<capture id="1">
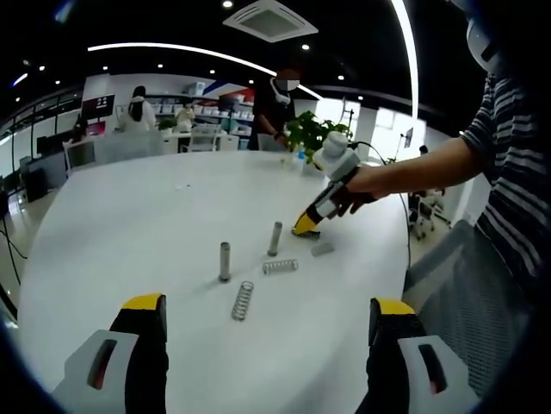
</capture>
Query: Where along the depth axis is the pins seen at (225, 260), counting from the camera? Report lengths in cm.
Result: roughly 20.8cm
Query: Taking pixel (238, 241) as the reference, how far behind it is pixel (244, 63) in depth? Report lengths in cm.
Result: roughly 316.0cm
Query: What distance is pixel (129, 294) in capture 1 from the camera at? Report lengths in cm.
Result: roughly 15.8cm
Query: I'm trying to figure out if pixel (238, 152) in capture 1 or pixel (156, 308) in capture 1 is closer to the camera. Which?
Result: pixel (156, 308) in capture 1
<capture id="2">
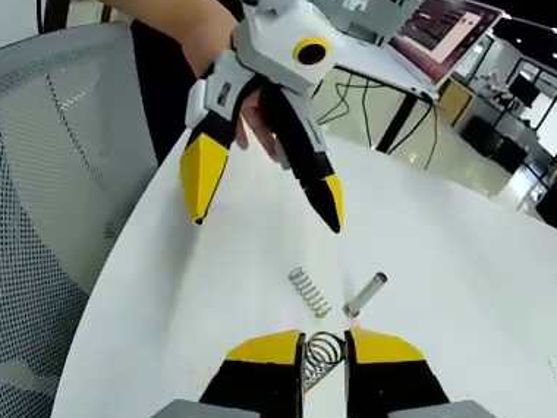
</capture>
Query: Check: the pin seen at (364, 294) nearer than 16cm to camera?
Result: no
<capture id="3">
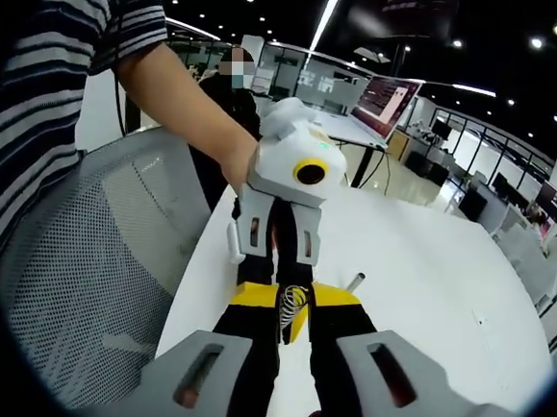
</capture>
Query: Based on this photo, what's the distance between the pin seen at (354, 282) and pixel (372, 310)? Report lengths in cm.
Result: roughly 6.9cm
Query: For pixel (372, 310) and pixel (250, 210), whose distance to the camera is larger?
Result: pixel (372, 310)
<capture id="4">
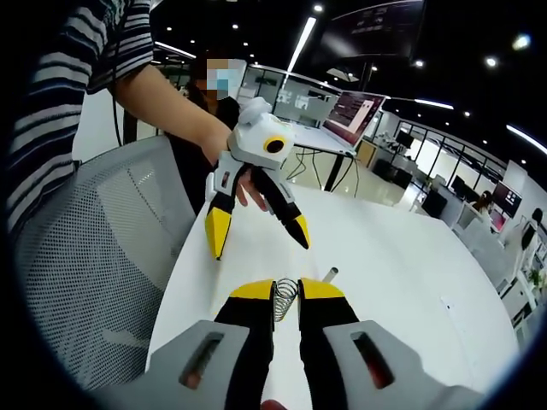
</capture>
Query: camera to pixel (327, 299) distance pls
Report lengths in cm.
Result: roughly 7.7cm
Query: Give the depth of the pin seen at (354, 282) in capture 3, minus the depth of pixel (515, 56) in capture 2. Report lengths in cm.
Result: -383.8cm
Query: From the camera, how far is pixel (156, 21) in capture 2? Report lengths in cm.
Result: roughly 22.5cm
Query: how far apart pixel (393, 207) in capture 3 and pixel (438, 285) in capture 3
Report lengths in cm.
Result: roughly 29.9cm
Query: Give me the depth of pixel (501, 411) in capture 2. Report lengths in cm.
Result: roughly 21.7cm
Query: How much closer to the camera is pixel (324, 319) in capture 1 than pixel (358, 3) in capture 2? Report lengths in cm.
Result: 416.7cm
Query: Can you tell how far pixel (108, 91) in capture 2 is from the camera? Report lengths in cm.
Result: roughly 25.5cm
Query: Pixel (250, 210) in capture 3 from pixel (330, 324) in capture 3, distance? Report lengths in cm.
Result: roughly 12.0cm
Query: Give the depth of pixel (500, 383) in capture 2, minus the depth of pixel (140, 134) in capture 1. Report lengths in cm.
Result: -57.8cm
